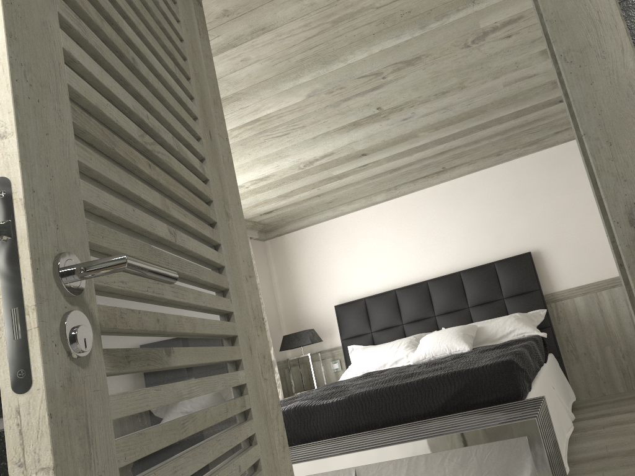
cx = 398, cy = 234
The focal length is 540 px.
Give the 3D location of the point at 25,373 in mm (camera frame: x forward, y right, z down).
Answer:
(635, -437, 163)

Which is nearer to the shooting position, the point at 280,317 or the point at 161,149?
the point at 161,149

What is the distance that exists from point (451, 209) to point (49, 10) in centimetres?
559

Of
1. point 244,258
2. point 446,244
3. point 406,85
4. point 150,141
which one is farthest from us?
point 446,244

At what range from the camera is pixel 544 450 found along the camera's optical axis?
240 cm

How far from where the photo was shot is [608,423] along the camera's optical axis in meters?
4.40

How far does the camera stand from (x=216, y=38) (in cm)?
287

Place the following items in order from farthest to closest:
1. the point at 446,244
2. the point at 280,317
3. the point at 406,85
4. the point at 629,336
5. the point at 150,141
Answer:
the point at 280,317
the point at 446,244
the point at 629,336
the point at 406,85
the point at 150,141

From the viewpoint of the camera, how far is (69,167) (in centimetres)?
81

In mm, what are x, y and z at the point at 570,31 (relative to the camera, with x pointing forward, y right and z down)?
(1221, 387, -457)

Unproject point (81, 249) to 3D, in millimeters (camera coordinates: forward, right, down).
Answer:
(786, -460, 23)

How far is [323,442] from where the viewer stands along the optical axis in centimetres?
327

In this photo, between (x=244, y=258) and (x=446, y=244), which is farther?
(x=446, y=244)

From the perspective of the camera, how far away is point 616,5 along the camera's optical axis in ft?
3.86

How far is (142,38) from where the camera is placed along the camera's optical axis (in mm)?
1309

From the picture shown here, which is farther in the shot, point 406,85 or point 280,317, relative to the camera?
point 280,317

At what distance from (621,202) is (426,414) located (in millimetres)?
2397

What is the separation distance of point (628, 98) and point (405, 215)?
5356mm

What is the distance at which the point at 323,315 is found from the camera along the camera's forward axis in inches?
264

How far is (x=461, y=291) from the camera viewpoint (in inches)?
238

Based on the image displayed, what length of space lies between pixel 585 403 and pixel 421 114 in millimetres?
3295

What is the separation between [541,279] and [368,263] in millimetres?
2045

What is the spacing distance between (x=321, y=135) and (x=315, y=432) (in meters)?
2.30
